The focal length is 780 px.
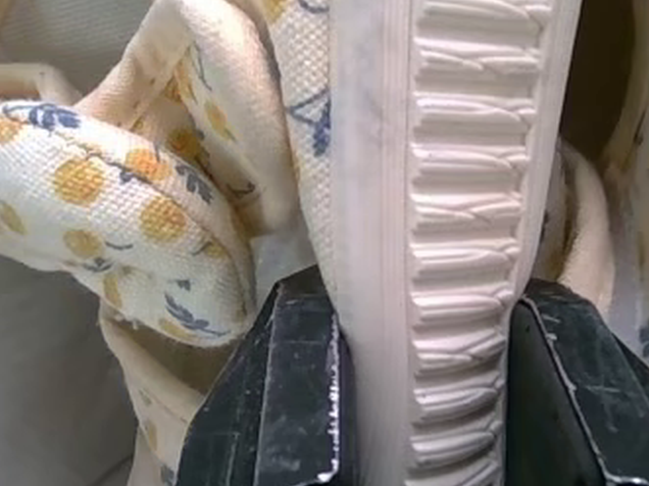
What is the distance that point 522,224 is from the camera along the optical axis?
77mm

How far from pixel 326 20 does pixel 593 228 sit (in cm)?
5.3

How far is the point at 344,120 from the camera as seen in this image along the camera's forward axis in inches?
2.82

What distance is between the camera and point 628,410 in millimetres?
66

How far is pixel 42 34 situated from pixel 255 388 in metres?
0.107

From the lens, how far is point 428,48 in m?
0.069

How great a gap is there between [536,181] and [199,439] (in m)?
0.041

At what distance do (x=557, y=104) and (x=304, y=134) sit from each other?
0.082 feet

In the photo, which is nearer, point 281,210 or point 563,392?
point 563,392

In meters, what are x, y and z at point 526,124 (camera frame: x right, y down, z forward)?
(0.019, -0.011, 0.074)

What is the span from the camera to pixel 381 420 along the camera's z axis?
0.261 feet

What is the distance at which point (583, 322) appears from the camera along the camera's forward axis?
75 mm

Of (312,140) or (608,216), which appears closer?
(312,140)

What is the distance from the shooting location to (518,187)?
0.076 meters

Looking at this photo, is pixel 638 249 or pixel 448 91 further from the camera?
pixel 638 249

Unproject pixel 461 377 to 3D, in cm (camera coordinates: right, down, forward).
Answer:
(1.4, 1.4, 7.9)

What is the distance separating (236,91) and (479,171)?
1.11 inches

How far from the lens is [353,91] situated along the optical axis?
2.79 inches

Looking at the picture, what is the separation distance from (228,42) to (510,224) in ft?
0.116

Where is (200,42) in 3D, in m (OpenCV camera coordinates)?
(-0.013, -0.022, 0.085)

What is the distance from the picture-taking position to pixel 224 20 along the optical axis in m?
0.083
